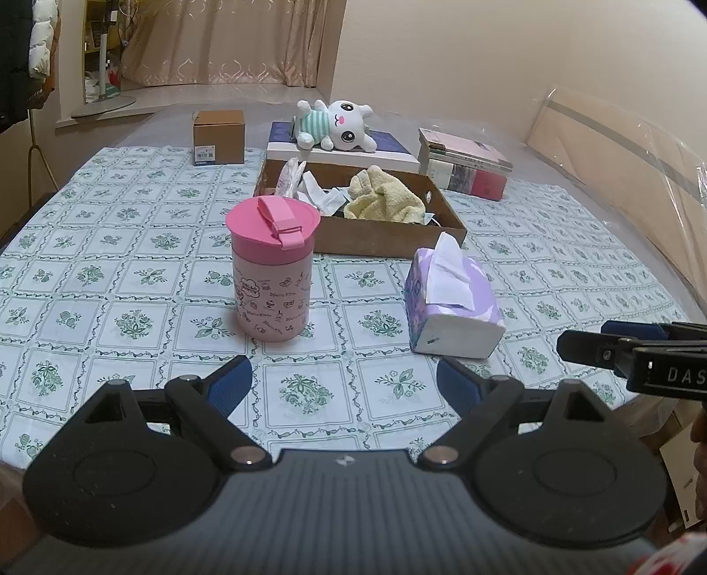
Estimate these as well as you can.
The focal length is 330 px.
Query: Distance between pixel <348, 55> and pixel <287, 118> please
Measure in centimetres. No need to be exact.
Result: The distance is about 54 centimeters.
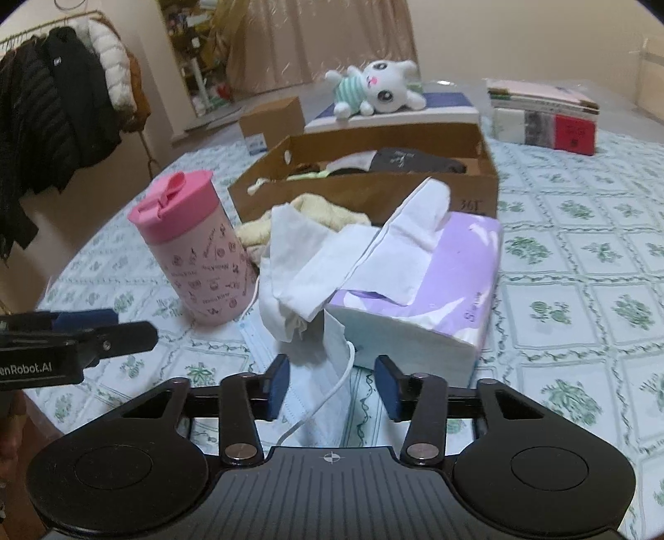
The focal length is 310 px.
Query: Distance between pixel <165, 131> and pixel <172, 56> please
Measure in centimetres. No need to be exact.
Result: The distance is about 55 centimeters.
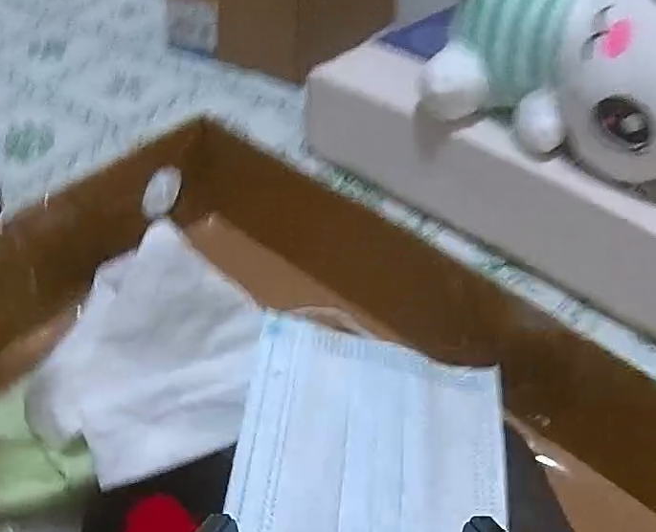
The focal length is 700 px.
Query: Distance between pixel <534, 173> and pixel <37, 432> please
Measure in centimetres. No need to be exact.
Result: The distance is about 25 centimeters.
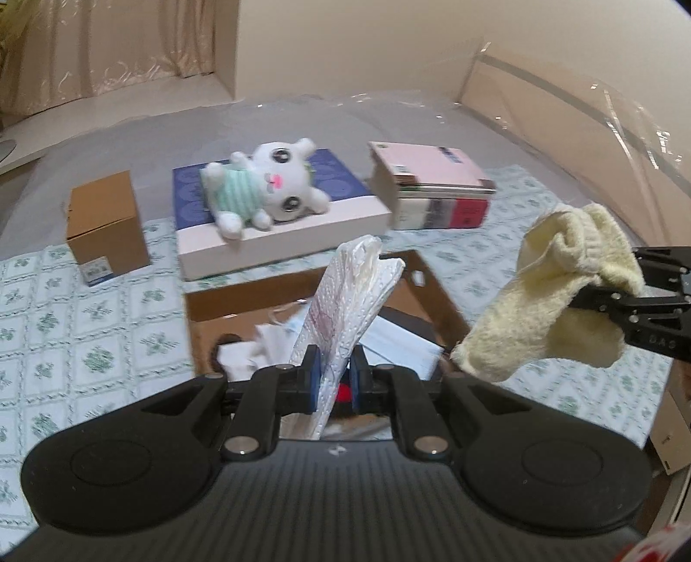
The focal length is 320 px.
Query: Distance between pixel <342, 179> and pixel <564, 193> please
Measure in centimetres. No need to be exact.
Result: The distance is about 91 centimeters.
